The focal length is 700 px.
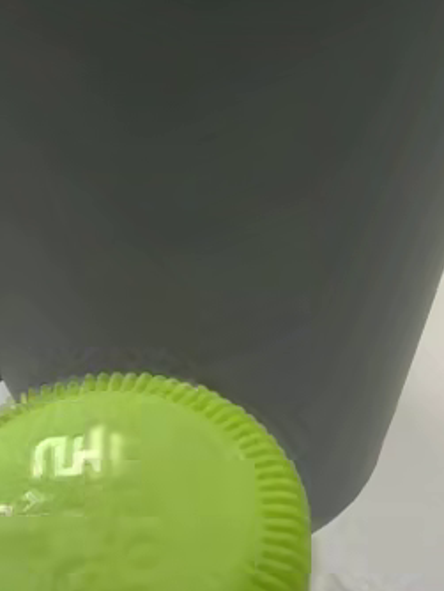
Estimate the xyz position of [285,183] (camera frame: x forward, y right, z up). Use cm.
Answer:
(15.4, 1.3, 2.3)

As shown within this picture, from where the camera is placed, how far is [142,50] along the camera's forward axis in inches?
5.01

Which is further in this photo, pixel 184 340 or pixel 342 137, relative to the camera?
pixel 184 340

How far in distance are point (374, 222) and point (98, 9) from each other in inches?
3.26

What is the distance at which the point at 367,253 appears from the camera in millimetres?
181

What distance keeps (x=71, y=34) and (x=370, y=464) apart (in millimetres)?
213

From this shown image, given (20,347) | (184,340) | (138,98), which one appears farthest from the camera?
(20,347)

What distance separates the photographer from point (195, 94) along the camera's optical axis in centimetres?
13.5

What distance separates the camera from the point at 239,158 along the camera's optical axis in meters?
0.15

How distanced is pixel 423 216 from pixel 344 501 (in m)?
0.14

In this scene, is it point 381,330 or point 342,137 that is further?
point 381,330

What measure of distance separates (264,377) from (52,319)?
0.199 feet

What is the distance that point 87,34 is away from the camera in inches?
4.91

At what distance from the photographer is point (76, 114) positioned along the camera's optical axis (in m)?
0.14

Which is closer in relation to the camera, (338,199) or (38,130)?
(38,130)

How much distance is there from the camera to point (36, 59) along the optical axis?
0.422 ft

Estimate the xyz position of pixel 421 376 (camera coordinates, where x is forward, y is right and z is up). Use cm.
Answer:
(34.3, 9.7, -4.0)

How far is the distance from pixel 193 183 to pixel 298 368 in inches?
2.83

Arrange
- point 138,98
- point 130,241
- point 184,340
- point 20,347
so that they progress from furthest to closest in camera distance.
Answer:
point 20,347
point 184,340
point 130,241
point 138,98

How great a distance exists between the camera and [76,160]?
144mm

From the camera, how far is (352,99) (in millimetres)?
146

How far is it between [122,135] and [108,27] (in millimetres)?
21

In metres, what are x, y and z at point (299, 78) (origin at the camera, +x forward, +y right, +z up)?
(0.138, 0.014, 0.039)
